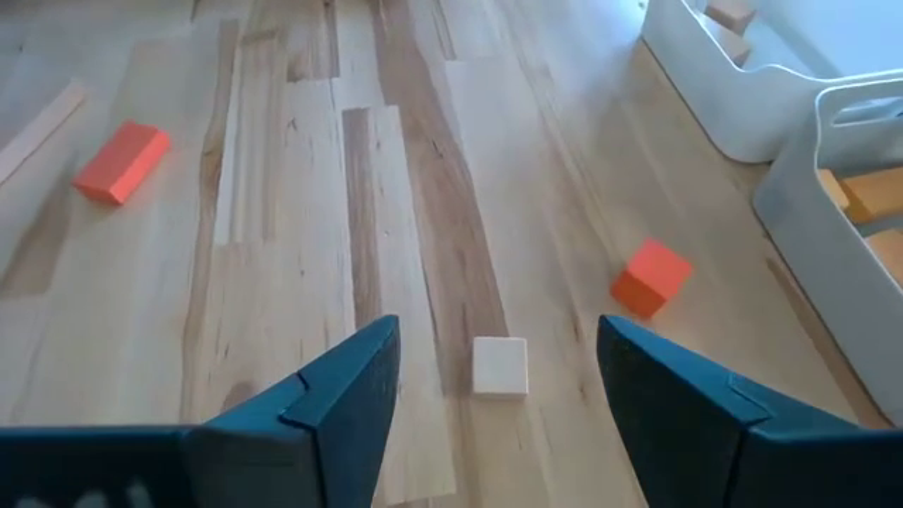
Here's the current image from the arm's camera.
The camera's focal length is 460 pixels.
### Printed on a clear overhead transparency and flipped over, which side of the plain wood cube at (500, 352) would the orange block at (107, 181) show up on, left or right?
right

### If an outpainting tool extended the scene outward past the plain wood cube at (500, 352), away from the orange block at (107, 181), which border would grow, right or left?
right

